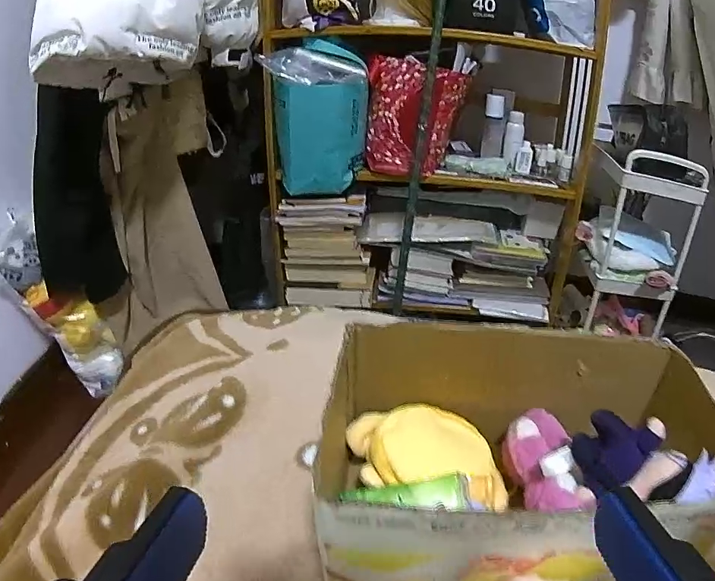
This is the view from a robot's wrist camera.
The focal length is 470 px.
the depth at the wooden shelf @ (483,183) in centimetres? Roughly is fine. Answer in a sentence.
It's 96 cm away.
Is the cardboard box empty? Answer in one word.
No
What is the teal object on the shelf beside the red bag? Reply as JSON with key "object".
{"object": "bag"}
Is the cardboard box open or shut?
Open
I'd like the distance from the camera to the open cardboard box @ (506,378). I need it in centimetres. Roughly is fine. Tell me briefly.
31 cm.
